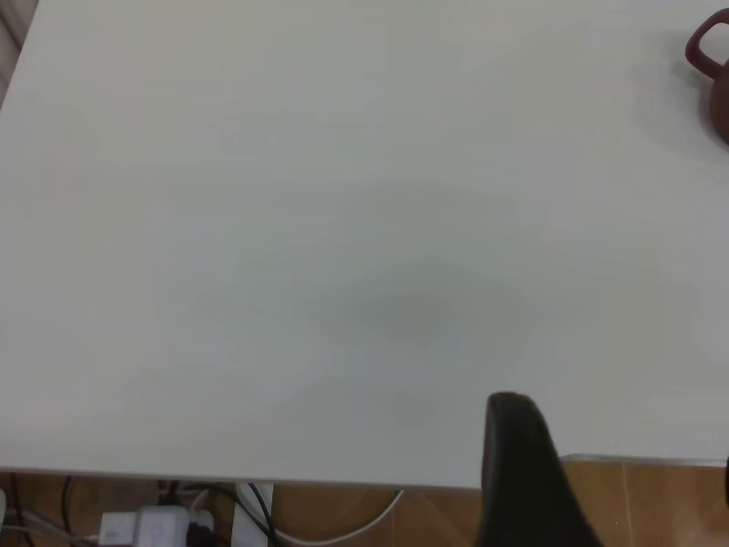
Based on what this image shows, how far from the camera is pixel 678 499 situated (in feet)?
3.92

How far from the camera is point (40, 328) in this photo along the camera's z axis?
1.618 feet

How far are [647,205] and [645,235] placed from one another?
0.087 feet

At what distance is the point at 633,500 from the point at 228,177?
0.97m

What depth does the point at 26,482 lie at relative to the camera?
4.010 feet

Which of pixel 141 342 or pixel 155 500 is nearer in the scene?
pixel 141 342

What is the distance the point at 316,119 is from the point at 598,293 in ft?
0.86

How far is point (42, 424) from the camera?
465mm

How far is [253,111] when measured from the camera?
57.3 centimetres

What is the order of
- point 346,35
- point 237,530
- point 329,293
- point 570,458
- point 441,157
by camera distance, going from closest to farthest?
1. point 570,458
2. point 329,293
3. point 441,157
4. point 346,35
5. point 237,530

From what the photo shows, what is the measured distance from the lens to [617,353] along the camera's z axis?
0.49 metres

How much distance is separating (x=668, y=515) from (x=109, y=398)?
1029mm

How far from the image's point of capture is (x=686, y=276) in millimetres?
514

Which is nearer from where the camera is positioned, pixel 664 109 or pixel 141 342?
pixel 141 342

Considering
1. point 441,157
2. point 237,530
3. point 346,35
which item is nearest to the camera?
point 441,157

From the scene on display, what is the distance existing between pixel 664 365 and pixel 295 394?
0.26 m

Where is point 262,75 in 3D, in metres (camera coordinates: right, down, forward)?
(-0.092, -0.173, 0.589)

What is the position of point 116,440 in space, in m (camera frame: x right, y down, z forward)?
(-0.167, 0.104, 0.461)

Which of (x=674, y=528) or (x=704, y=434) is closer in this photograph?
(x=704, y=434)

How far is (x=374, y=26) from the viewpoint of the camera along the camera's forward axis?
613mm

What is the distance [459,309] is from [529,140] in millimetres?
161

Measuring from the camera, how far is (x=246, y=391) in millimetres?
475

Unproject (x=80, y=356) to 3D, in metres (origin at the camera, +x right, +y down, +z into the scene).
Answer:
(-0.201, 0.051, 0.485)
